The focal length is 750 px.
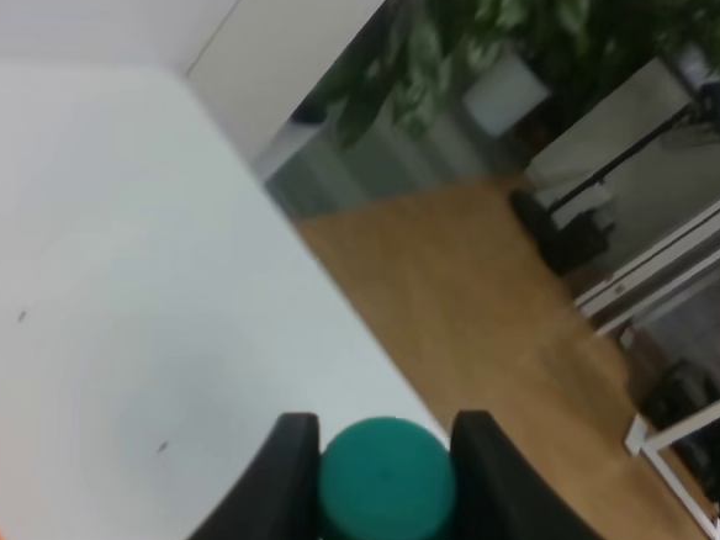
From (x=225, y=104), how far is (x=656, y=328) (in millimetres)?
3464

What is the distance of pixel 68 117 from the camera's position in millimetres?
522

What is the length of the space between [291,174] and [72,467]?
1.880 metres

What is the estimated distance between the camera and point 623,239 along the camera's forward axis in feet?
11.990

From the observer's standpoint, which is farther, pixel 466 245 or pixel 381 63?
pixel 466 245

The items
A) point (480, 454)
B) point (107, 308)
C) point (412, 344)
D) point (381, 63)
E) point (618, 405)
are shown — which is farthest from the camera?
point (618, 405)

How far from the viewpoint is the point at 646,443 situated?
314.6cm

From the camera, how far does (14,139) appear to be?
47.6 centimetres

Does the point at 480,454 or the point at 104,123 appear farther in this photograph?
the point at 104,123

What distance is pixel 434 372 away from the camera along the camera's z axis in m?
2.151

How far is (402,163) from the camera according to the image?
280.7 cm

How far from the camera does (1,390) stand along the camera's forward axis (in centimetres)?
37.9

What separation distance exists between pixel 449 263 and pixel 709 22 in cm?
126.9

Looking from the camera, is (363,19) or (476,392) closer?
(363,19)

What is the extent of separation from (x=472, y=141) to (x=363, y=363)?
117.51 inches

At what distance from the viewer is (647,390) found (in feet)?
11.332

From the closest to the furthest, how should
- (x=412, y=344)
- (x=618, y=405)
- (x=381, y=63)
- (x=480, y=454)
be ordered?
1. (x=480, y=454)
2. (x=381, y=63)
3. (x=412, y=344)
4. (x=618, y=405)

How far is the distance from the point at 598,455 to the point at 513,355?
463mm

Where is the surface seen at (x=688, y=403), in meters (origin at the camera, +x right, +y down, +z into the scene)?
(1.492, 0.608, 3.443)

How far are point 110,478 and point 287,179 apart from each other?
6.049ft

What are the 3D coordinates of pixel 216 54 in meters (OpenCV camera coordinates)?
(-0.134, -0.201, 0.705)

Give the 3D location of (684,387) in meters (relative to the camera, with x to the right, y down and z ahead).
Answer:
(1.492, 0.542, 3.482)

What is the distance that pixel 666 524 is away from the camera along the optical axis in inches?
105.79
